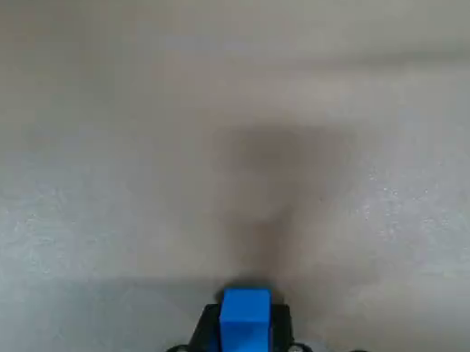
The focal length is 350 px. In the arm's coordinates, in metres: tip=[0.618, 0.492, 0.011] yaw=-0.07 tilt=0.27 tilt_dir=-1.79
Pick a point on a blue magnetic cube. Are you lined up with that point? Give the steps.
Blue magnetic cube: pixel (246, 309)
Going straight down, the gripper lands at: (249, 319)
Error right in the picture: about 0.001 m
Error up in the picture: about 0.016 m
Picture right, in the arm's axes = (cos(yaw), sin(yaw)) = (cos(-0.07), sin(-0.07)) = (0.998, -0.070)
Picture up, in the arm's axes = (-sin(yaw), cos(yaw)) = (0.070, 0.998)
Move = error right * picture right + error up * picture up = 0.001 * (0.998, -0.070) + 0.016 * (0.070, 0.998) = (0.002, 0.016) m
Target = tip + move = (0.618, 0.492) + (0.002, 0.016) = (0.620, 0.508) m
Length of the move = sqrt(0.002^2 + 0.016^2) = 0.016 m
Lined up (within 0.02 m)? 0.016 < 0.02, so yes
